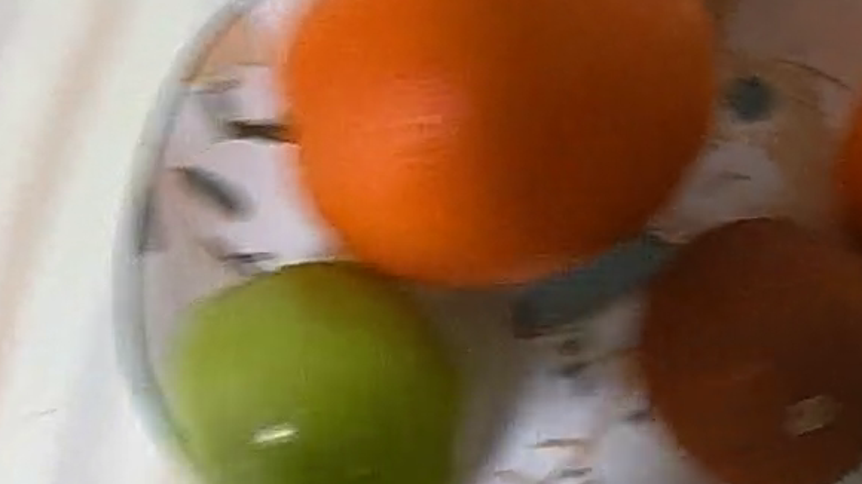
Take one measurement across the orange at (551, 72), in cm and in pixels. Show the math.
Real size ≈ 7.6 cm
Opposite edges: (293, 126), (712, 39)
Apparent size = √((712 − 293)² + (126 − 39)²) = 428 px
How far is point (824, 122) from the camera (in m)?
0.21
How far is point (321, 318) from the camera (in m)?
0.15
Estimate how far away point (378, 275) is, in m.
0.16
